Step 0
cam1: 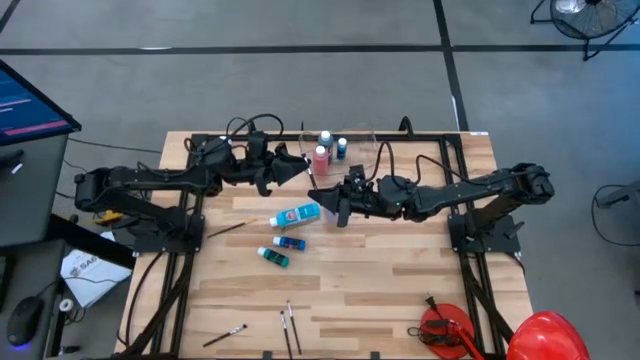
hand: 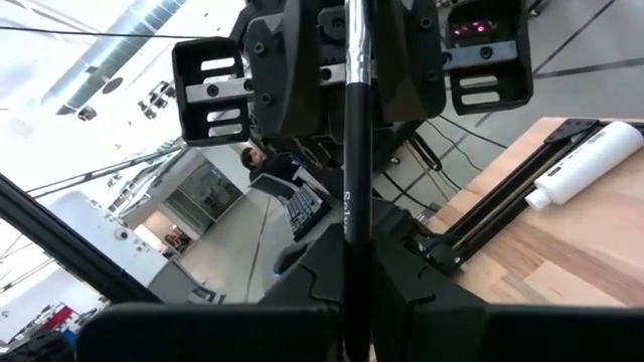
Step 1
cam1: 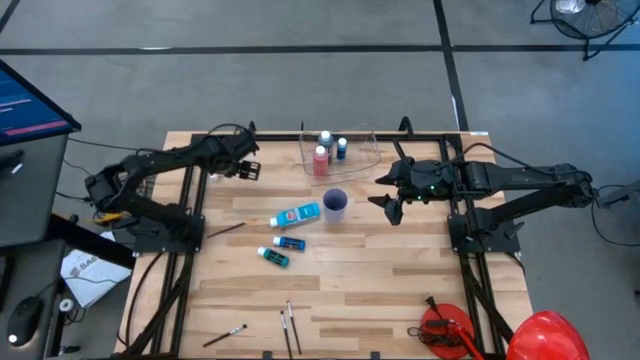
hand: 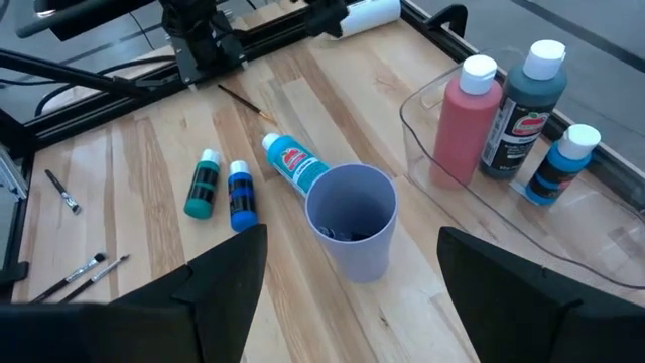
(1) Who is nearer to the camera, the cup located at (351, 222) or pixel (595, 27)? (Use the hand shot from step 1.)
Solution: cup located at (351, 222)
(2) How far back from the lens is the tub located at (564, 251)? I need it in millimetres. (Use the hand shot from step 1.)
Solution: 342
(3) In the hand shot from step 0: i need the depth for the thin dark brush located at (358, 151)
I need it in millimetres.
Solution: 90
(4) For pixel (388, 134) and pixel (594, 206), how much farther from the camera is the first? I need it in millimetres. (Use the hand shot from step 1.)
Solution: 109
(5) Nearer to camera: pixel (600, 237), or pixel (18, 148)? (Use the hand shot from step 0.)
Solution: pixel (600, 237)
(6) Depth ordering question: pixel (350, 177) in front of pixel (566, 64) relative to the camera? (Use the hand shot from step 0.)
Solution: yes
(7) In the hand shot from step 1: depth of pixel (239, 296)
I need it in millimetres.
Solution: 81
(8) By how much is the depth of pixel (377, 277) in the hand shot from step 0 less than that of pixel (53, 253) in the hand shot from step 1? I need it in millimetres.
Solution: 375
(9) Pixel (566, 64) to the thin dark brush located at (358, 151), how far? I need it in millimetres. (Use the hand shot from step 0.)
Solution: 3238
